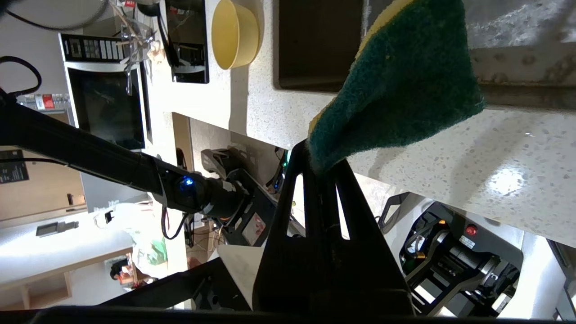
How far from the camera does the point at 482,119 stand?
0.832ft

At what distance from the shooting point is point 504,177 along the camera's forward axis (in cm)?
24.7

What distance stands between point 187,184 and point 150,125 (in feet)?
2.98

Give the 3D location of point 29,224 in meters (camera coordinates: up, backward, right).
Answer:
(-0.592, -2.654, -2.400)

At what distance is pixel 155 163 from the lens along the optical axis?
532 mm

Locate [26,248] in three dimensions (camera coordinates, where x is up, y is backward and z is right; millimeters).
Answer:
(-811, -2645, -2425)

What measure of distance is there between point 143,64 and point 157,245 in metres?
0.90

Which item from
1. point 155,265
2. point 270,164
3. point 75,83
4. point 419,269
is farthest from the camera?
point 270,164

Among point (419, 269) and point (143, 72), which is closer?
point (419, 269)

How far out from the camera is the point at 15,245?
102.25 inches

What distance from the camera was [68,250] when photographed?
283.1 cm

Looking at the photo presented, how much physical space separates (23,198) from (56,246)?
21.31 inches

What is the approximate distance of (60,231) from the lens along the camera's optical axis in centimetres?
277.2

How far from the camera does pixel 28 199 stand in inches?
104.98

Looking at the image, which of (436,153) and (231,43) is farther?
(231,43)

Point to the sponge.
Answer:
(400,86)

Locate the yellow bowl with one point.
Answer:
[234,33]

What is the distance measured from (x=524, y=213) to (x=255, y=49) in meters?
0.47

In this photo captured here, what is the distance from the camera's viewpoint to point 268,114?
53.8 centimetres
